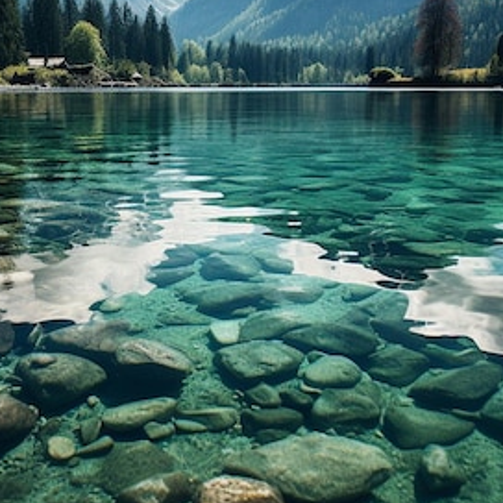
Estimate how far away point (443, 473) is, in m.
3.225
